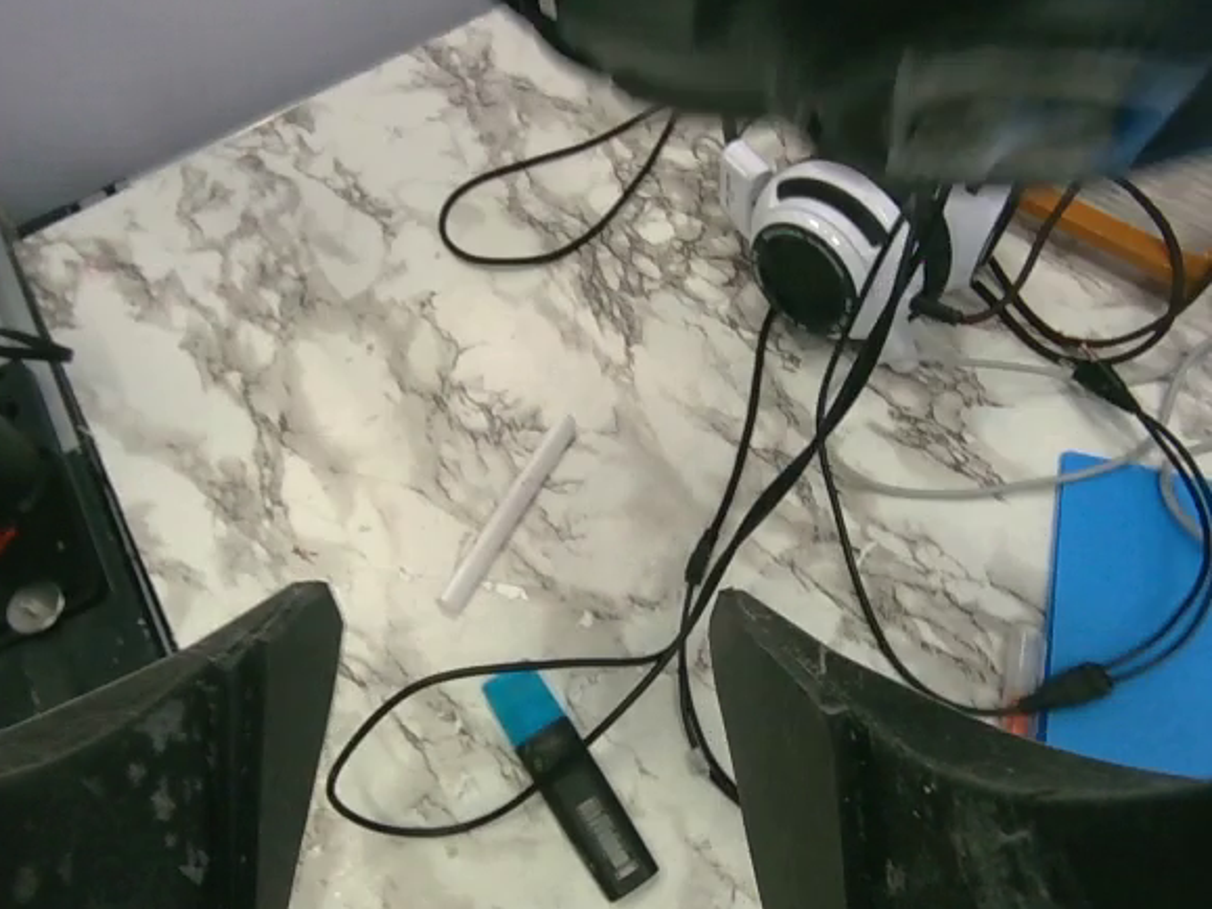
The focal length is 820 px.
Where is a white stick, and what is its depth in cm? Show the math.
Position in the image: (511, 516)
Edges: (445, 612), (573, 417)
Apparent span = sqrt((573 - 445)**2 + (612 - 417)**2) = 233 px
Real span ~ 12.4 cm
Distance = focal length * real span / apparent span = 820 * 12.4 / 233 = 43.6 cm
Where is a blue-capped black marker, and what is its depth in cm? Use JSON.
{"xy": [578, 786], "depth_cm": 34.1}
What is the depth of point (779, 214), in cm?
40.2
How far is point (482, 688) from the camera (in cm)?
38.2
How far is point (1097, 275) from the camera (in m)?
0.457
